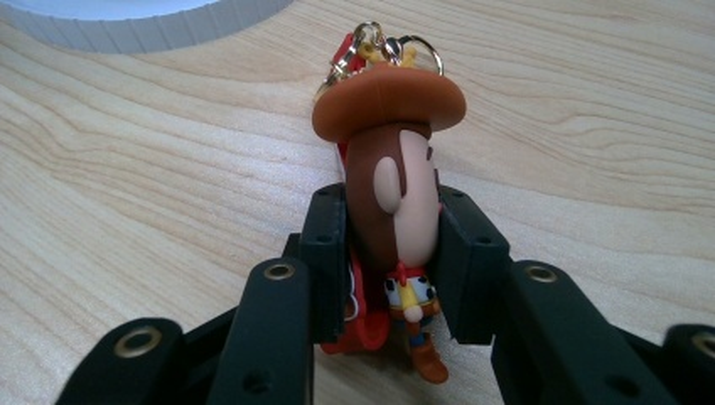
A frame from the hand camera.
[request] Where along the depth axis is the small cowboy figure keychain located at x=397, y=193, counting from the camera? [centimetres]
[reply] Approximately 8.2cm
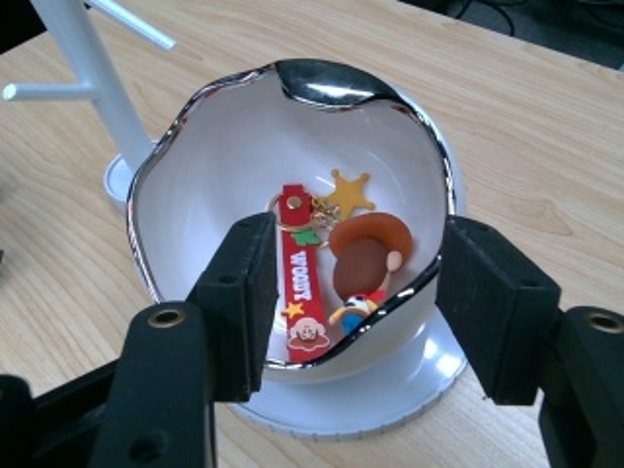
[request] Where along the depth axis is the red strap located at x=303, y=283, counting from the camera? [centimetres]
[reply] Approximately 20.3cm
